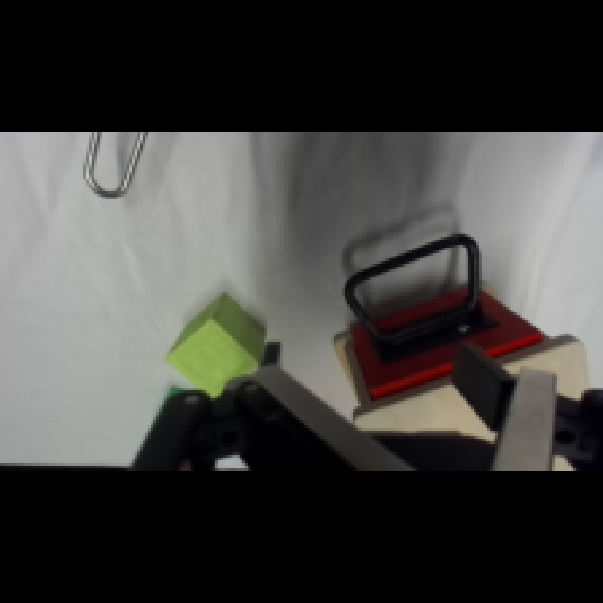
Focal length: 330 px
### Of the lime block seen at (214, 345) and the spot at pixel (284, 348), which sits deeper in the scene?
the spot at pixel (284, 348)

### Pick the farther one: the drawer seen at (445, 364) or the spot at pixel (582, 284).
the spot at pixel (582, 284)

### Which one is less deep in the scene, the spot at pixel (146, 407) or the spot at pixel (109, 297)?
the spot at pixel (109, 297)

